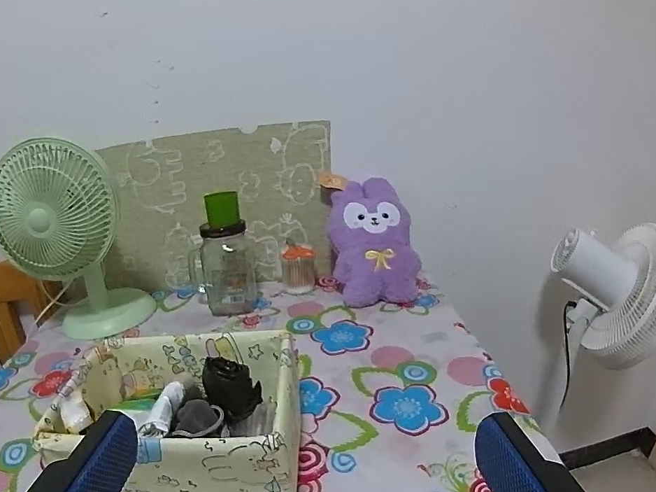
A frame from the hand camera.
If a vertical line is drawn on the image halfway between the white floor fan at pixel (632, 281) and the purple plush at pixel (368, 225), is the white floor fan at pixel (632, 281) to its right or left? Right
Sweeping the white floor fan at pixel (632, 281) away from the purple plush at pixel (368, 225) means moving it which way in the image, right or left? Right
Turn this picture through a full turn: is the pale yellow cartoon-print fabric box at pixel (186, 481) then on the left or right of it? Left
